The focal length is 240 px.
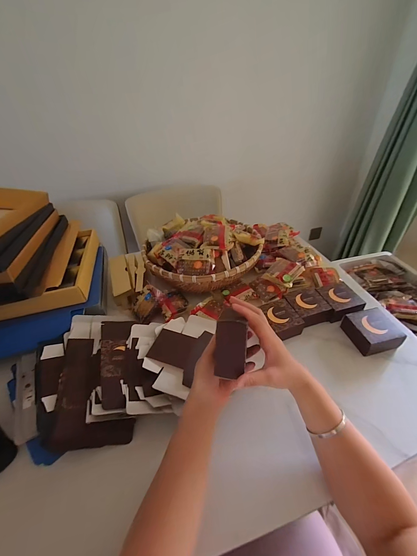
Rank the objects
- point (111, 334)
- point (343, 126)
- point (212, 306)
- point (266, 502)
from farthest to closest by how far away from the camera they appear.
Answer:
point (343, 126)
point (212, 306)
point (111, 334)
point (266, 502)

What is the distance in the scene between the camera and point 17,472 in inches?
16.43

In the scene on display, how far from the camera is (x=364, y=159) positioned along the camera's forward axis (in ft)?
4.71

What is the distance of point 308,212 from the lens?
1668 mm

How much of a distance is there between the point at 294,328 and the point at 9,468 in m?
0.60

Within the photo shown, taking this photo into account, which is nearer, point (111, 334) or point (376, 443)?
point (376, 443)

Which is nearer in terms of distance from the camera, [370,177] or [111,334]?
[111,334]

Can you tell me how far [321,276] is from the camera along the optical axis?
0.68m

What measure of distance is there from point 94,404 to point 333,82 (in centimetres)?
181.6

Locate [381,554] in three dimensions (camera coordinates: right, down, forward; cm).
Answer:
(20.6, 32.8, 28.9)

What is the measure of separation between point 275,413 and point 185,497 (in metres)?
0.21

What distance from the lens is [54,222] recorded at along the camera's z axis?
0.74 m

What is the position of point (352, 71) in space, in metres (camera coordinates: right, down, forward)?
(0.761, -1.091, 1.283)

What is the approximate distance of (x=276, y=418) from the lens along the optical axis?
454mm

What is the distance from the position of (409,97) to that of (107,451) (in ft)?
5.20

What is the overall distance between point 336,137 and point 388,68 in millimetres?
347

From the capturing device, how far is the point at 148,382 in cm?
46.3

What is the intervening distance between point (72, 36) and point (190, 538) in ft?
5.31

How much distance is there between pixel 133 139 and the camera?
1.38 m

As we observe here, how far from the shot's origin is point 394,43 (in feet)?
3.82

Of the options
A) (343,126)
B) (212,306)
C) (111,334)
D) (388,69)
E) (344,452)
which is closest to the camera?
(344,452)

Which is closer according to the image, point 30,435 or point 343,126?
point 30,435

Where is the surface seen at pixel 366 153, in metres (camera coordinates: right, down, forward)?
(0.919, -0.725, 1.417)
